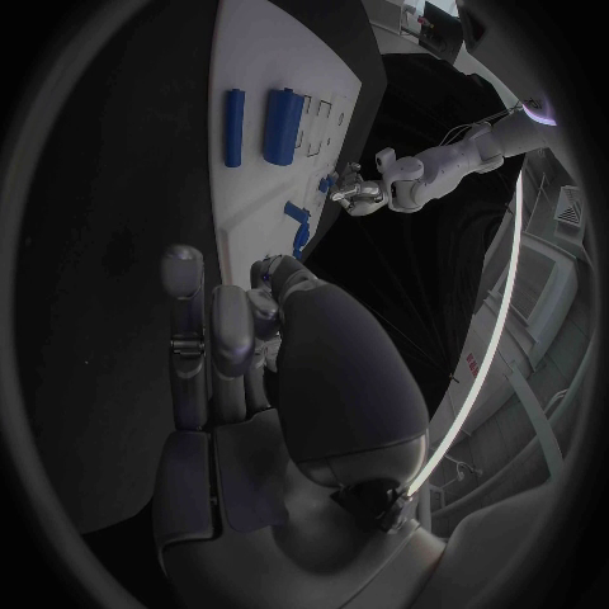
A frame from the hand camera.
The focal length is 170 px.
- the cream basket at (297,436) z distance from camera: Not in the image.
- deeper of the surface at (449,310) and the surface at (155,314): The surface at (449,310).
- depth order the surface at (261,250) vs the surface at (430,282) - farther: The surface at (430,282).
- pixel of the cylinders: (282,122)
